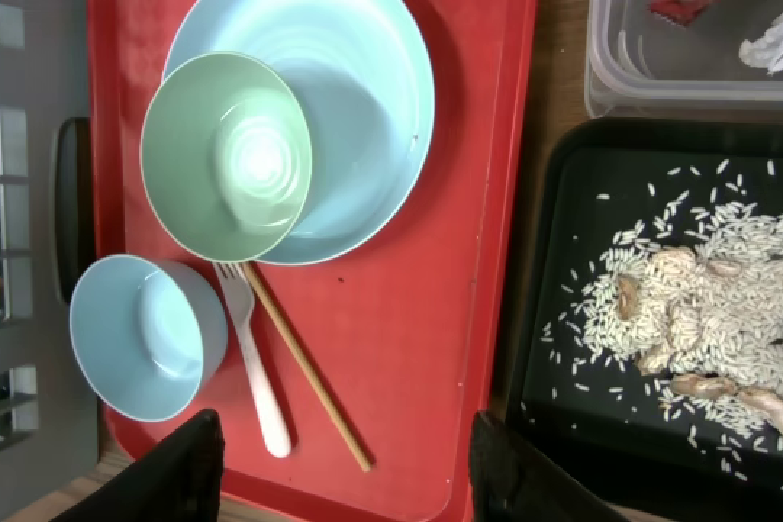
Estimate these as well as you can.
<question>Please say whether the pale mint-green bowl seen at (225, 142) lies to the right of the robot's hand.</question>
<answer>No</answer>
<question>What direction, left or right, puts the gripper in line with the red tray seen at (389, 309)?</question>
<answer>right</answer>
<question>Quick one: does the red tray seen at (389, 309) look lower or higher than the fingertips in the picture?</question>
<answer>Higher</answer>
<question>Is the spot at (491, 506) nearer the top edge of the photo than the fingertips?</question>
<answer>No</answer>
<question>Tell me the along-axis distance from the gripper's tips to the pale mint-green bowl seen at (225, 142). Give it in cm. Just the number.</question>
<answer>24.9</answer>
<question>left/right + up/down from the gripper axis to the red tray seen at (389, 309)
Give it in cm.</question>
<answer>2.7 to the right, 8.1 down</answer>
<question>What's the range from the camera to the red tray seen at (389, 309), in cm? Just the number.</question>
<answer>29.8</answer>
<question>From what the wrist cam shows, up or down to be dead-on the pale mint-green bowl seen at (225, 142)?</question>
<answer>up</answer>
